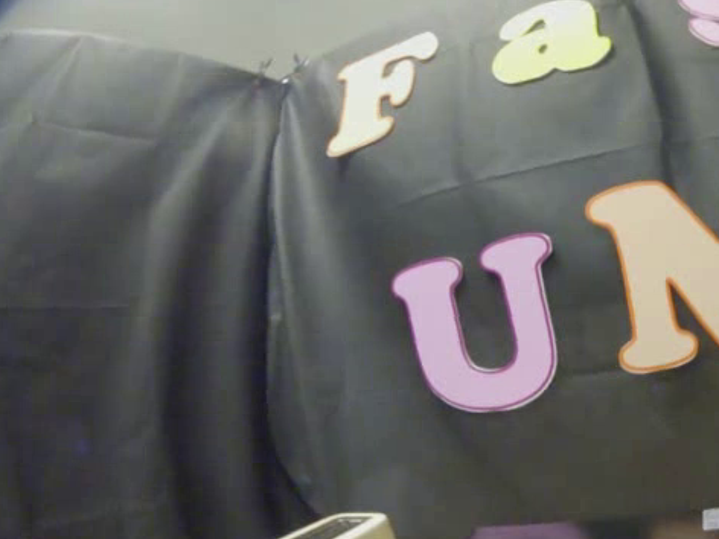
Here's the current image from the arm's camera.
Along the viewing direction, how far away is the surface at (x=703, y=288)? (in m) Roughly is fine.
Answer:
0.57 m
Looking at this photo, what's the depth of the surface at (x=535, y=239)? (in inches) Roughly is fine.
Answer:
30 in
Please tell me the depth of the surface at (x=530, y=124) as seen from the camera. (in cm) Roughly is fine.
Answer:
83 cm
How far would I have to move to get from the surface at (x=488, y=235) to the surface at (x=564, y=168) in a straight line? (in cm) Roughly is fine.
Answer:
18 cm
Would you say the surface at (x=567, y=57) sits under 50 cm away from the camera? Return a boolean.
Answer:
False
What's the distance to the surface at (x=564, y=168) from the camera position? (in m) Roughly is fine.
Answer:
0.76 m
